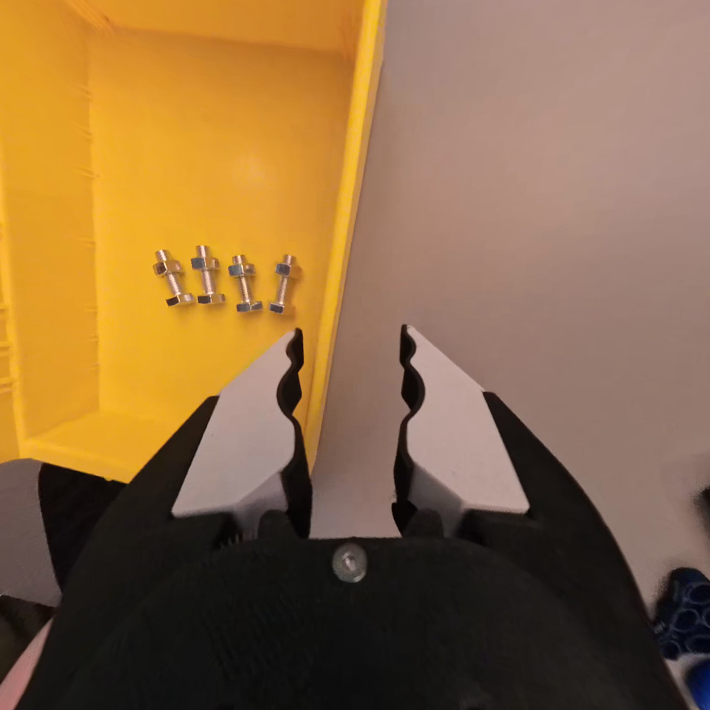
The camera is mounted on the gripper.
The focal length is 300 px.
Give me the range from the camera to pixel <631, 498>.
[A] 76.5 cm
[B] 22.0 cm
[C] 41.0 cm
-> [B] 22.0 cm
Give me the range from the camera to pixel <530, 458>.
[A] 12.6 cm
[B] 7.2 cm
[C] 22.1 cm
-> [B] 7.2 cm
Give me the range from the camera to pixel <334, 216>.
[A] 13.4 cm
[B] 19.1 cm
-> [B] 19.1 cm
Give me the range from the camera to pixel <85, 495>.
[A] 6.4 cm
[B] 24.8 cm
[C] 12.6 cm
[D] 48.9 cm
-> [B] 24.8 cm
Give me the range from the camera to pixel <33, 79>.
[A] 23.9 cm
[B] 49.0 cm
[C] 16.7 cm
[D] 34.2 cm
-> [C] 16.7 cm
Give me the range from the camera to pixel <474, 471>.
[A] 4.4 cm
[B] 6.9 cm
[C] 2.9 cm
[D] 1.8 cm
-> [B] 6.9 cm
